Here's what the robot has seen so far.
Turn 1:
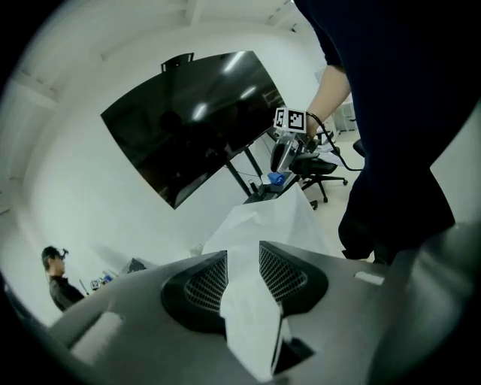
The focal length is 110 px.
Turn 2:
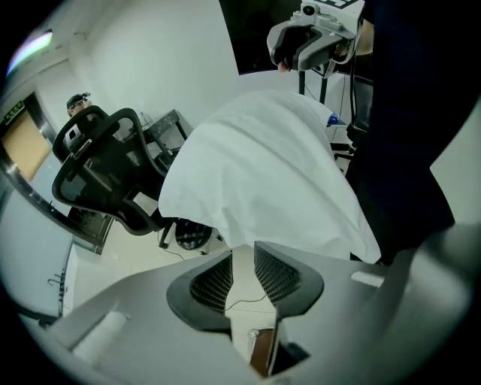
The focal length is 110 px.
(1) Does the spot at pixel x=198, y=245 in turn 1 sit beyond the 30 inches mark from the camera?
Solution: yes
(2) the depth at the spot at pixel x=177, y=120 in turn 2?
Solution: 45.5 inches
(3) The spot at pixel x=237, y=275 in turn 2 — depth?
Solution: 28.4 inches
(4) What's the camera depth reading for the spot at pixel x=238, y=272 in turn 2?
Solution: 28.9 inches
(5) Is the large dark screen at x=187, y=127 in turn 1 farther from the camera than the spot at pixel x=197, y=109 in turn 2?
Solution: no
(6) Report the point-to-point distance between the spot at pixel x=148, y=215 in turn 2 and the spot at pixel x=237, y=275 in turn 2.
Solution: 28.8 inches
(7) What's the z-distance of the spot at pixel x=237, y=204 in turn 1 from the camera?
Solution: 50.4 inches
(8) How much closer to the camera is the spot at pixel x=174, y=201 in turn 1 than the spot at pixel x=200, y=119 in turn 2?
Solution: 25.1 inches
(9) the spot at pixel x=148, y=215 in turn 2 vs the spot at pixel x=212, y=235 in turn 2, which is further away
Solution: the spot at pixel x=212, y=235 in turn 2
